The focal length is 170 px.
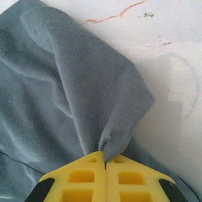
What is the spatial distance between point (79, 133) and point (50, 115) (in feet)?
0.14

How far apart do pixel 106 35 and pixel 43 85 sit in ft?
0.22

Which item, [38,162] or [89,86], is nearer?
[89,86]

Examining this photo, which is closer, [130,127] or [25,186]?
[130,127]

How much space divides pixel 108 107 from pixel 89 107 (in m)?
0.01

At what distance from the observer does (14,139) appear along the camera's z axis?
5.85 inches

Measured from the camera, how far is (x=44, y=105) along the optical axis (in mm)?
146

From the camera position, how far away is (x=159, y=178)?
6.3 centimetres

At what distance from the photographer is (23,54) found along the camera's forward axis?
14.2cm

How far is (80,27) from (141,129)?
9.2 centimetres

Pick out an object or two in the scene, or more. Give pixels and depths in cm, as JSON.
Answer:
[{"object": "t-shirt", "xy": [67, 93], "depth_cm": 11.9}]

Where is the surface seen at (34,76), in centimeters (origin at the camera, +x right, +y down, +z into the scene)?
(-5.6, -2.1, 14.0)

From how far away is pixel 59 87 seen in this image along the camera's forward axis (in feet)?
0.43

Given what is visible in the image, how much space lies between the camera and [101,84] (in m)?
0.12

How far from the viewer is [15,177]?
166 millimetres

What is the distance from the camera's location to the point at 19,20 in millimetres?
140

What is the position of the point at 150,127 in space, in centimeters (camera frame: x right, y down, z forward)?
(3.8, 2.0, 12.8)

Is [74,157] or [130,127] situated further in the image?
[74,157]
